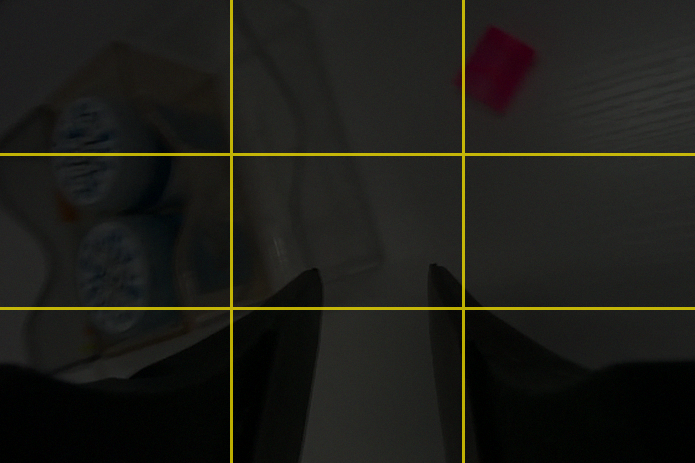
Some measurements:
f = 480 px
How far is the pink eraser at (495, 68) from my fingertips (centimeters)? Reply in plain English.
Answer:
11.7 cm away.
